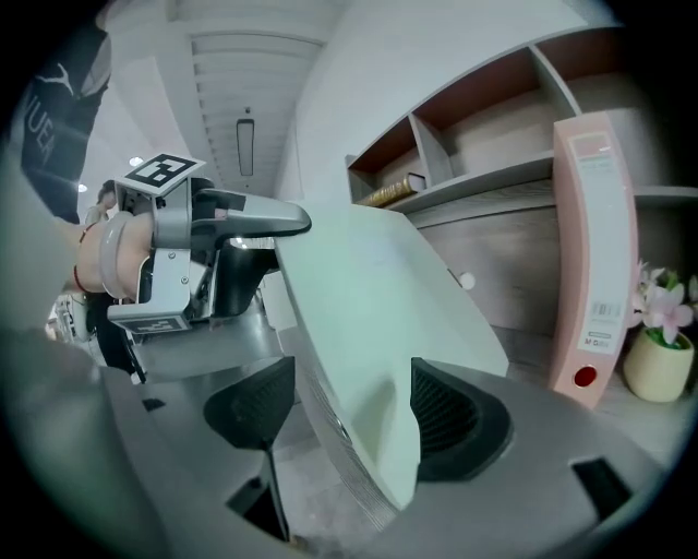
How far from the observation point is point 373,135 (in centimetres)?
56.9

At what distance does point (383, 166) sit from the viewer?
21.52 inches

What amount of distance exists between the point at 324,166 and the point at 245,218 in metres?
1.153

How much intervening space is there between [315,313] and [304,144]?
5.814 feet

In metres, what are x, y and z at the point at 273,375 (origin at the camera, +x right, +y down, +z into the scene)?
(-0.038, 0.047, 0.071)

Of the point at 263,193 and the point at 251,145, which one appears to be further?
the point at 263,193

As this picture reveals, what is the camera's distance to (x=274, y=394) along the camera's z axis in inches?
2.69

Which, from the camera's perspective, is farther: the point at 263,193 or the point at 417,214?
the point at 263,193

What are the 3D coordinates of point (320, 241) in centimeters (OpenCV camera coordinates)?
(-2.9, -3.7, 15.9)

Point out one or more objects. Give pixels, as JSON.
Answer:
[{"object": "green binder", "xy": [371, 329]}]

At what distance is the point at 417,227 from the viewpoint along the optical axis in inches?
19.29

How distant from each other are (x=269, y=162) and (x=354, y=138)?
268.6cm

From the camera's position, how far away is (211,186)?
0.103 m

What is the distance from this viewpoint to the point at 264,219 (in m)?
0.124

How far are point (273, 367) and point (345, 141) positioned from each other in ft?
3.407

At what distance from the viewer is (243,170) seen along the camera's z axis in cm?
200.2

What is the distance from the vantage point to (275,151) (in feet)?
7.153
